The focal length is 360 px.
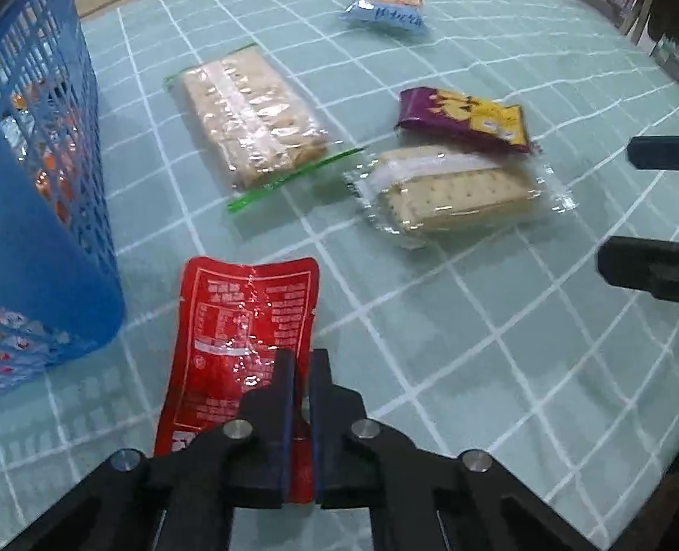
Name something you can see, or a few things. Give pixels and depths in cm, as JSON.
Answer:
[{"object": "red snack packet", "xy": [243, 334], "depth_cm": 12.8}]

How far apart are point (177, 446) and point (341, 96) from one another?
0.642ft

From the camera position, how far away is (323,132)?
0.17m

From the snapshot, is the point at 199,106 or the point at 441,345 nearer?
the point at 441,345

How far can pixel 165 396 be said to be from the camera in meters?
0.12

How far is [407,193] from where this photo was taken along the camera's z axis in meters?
0.15

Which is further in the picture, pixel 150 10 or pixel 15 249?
pixel 150 10

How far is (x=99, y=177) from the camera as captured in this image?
145 mm

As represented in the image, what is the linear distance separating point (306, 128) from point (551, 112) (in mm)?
182

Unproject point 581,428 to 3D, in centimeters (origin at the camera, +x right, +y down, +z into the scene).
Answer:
(11.0, 6.8, 12.4)

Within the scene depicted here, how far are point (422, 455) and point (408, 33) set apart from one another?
11.20 inches

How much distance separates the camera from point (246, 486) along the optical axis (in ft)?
0.21

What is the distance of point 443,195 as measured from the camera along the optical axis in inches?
5.88

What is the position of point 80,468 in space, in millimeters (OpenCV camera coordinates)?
(-100, 80, 101)

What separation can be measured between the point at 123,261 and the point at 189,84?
0.380 ft

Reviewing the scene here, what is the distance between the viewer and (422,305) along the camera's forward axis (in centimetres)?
14.3

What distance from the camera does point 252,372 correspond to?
0.12 meters
